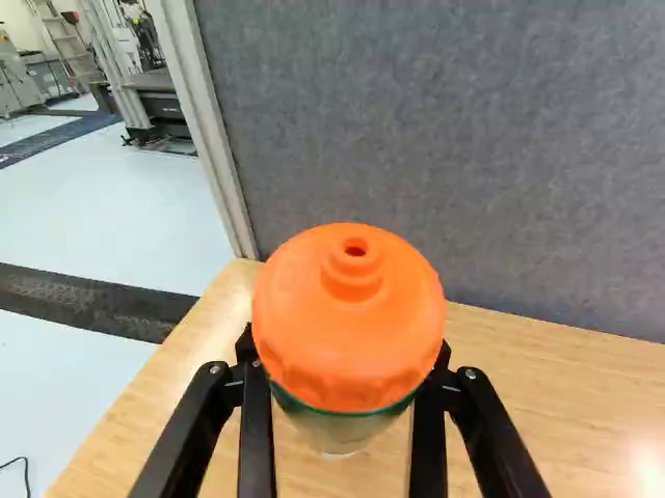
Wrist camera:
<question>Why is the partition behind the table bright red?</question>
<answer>The partition isn't red; it's gray.</answer>
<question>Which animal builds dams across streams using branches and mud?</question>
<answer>A beaver</answer>
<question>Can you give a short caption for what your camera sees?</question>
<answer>Orange-capped bottle between gripper fingers</answer>
<question>Distance from camera to the big gray wall at column 447, row 156: does it exceed 10 centimetres?</question>
<answer>yes</answer>
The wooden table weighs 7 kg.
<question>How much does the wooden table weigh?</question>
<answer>The wooden table weighs 7 kg.</answer>
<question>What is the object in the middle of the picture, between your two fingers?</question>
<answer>It's a bottle with a rounded cap that has a small spout on top.</answer>
